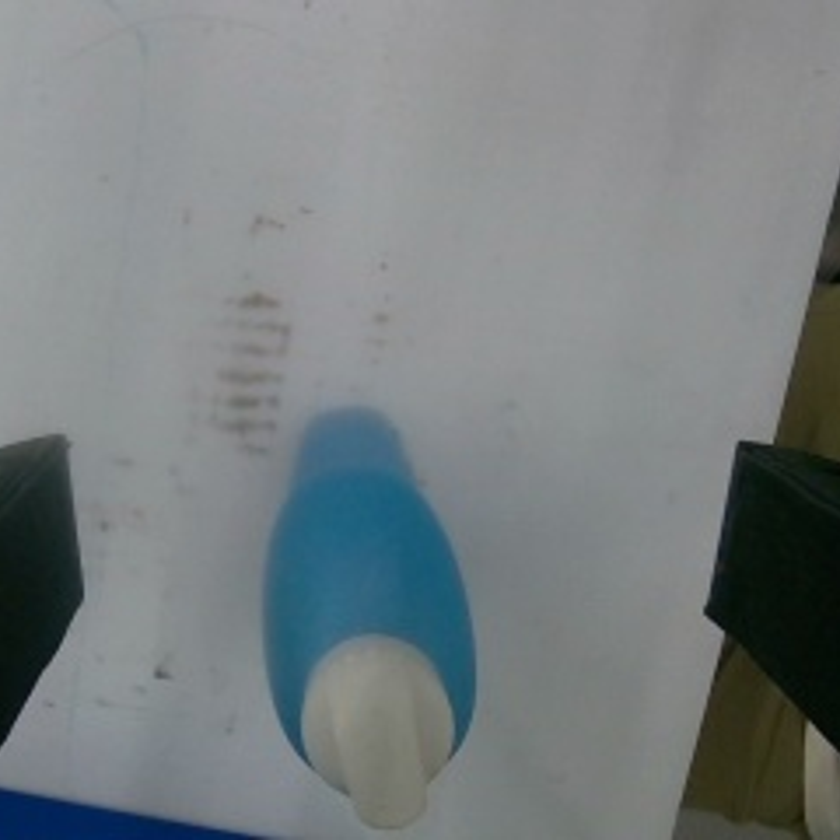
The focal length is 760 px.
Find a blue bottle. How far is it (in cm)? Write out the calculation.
Location: (365, 603)
Edge pixels: (267, 619), (467, 619)
Size in the image = 467 - 267 = 200 px
Actual size ~ 5.1 cm
Distance = focal length * actual size / size in the image = 760 * 5.1 / 200 = 19.4 cm
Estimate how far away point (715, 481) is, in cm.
34.0
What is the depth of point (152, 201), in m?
0.329
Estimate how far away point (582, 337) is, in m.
0.333
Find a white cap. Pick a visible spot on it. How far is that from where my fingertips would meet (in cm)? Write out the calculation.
Where the fingertips would meet: pixel (388, 464), depth ~ 11.2 cm
White cap: pixel (376, 708), depth ~ 15.8 cm
Forward = object depth - fingertip depth = 15.8 - 11.2 = 4.6 cm
Right of the fingertips ~ 0.2 cm
Down from the fingertips ~ 5.4 cm
Straight-line distance = sqrt(forward**2 + right**2 + down**2) = sqrt(4.6**2 + 0.2**2 + 5.4**2) = 7.1 cm
